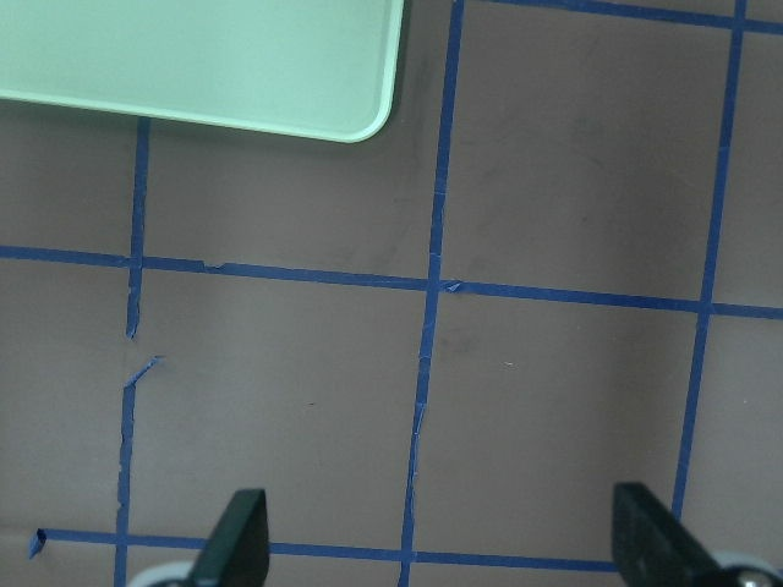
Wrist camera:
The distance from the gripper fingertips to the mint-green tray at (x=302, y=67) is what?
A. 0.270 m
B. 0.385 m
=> B. 0.385 m
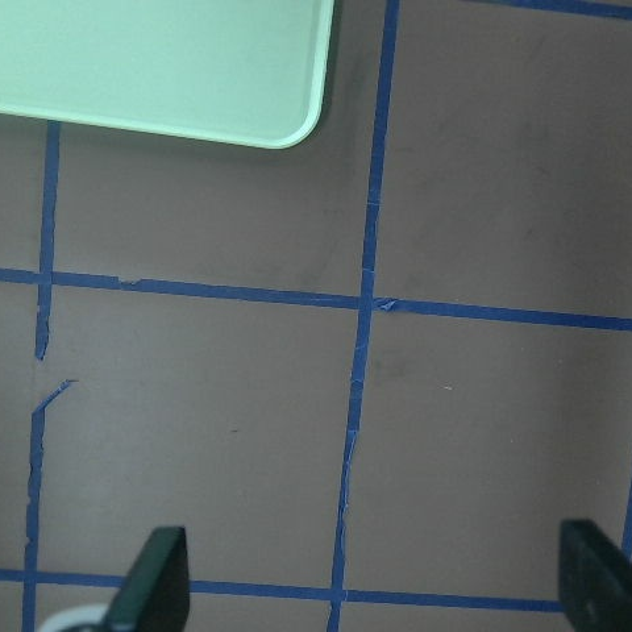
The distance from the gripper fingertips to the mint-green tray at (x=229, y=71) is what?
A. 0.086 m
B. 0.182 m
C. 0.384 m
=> C. 0.384 m
